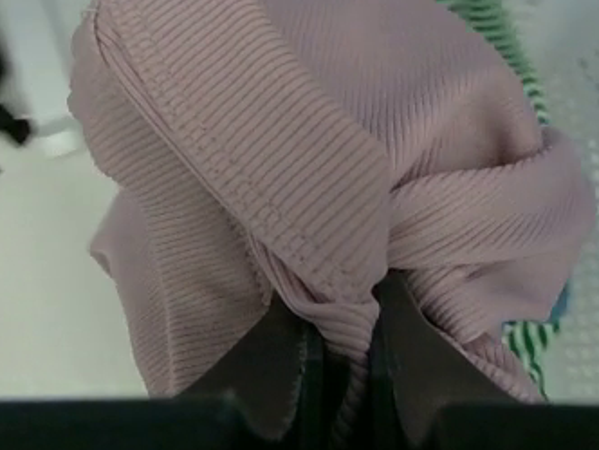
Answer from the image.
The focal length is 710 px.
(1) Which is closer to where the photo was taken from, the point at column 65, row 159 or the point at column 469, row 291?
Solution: point at column 469, row 291
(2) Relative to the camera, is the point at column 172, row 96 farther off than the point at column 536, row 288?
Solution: No
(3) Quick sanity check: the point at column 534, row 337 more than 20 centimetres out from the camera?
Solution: Yes
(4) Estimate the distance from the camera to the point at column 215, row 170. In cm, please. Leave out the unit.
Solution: 10.8
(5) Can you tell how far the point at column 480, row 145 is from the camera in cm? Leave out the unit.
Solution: 14.8
